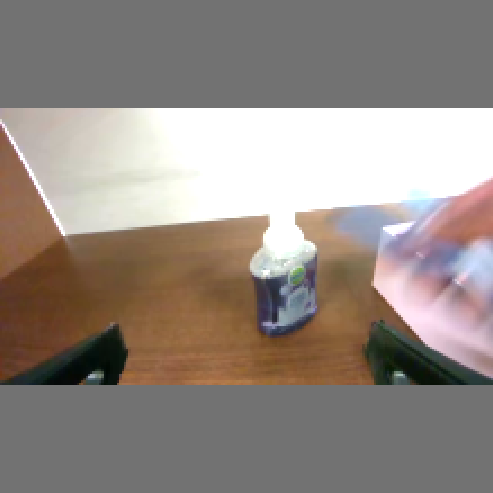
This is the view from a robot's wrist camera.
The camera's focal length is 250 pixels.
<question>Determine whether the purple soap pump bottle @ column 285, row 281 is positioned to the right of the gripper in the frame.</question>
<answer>Yes.</answer>
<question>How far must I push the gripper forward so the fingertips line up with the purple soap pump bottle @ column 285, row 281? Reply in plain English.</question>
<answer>Around 5.9 inches to go.</answer>
